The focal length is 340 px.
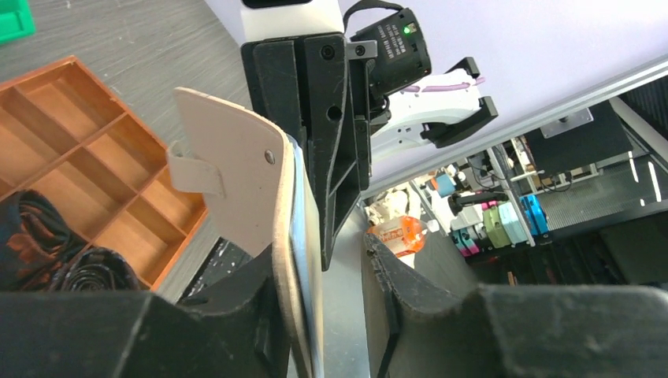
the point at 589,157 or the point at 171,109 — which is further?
the point at 589,157

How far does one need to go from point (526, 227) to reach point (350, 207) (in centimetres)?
104.0

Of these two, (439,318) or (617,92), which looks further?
(617,92)

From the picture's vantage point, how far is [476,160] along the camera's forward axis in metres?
1.05

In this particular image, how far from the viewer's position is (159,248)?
1.532 ft

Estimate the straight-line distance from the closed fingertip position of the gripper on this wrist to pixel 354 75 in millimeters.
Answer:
111

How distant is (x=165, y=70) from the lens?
599mm

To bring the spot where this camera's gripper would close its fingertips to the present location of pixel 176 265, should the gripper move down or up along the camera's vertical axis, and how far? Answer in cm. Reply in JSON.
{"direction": "down", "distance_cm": 8.9}

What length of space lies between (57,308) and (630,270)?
18.015 ft

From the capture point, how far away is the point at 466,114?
1.514ft

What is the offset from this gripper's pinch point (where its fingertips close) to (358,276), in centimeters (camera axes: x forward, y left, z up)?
(72.6, -6.5, -20.2)

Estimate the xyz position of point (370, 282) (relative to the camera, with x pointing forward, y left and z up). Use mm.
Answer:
(91, -10, -24)

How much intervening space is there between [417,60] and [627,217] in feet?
17.50

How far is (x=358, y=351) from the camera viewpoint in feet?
2.48

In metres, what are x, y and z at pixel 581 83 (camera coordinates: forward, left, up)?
(0.749, -0.552, 0.241)

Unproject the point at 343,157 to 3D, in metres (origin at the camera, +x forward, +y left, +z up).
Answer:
(0.214, -0.006, 0.021)

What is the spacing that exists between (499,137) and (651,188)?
483.4cm

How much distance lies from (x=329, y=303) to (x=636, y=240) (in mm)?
5043

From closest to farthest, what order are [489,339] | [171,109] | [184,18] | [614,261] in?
1. [489,339]
2. [171,109]
3. [184,18]
4. [614,261]

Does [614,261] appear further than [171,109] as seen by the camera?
Yes

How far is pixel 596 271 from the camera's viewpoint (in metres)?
4.30

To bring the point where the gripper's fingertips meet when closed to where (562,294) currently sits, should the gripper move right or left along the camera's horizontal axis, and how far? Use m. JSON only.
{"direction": "right", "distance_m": 0.026}

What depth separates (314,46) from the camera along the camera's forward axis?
178mm

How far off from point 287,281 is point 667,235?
5530 millimetres

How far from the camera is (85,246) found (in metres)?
0.36

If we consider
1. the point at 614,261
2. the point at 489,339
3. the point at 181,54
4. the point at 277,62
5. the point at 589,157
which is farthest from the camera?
the point at 614,261

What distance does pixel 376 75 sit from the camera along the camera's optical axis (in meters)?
0.27
